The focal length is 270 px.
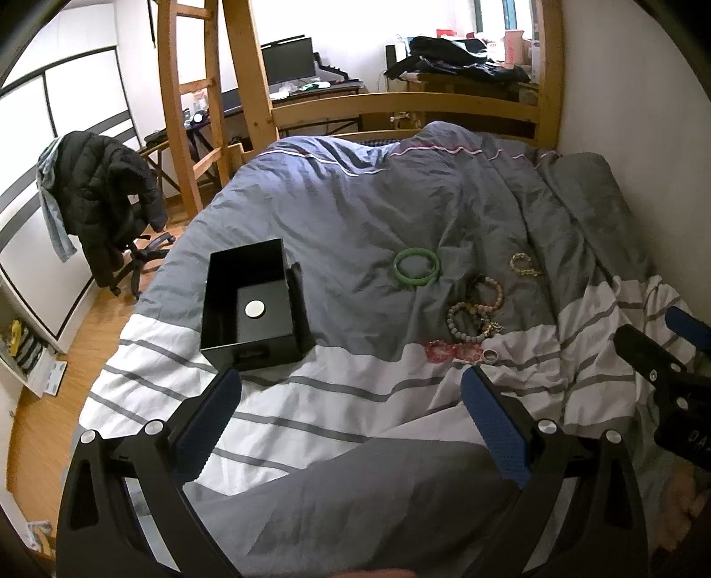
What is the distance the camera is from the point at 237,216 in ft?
1.616

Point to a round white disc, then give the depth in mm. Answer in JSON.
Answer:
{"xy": [254, 308], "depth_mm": 396}

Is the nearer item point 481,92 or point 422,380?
point 422,380

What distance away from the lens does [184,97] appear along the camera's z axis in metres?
1.490

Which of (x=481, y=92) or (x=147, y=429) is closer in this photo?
(x=147, y=429)

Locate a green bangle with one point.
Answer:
[417,262]

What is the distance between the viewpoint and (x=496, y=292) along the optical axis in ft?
1.203

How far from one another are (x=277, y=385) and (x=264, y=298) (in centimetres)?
14.9

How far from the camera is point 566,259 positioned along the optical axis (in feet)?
1.065

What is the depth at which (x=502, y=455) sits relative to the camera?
70 millimetres

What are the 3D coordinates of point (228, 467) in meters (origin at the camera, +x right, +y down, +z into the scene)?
(-0.142, 0.194, 0.245)

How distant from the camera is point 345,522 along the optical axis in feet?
0.507

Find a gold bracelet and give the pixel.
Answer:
(524, 264)

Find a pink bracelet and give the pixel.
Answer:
(451, 351)

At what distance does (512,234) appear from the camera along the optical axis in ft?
1.288

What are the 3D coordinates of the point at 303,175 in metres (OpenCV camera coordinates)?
(-0.117, -0.282, 0.592)

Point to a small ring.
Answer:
(490,355)

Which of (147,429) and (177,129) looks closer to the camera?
(147,429)

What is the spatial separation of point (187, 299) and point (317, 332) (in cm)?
22.1

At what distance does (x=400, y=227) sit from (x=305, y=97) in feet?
4.660

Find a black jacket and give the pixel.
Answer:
(102, 195)

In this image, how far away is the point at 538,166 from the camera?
0.579m

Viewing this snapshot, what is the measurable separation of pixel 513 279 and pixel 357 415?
0.918 ft
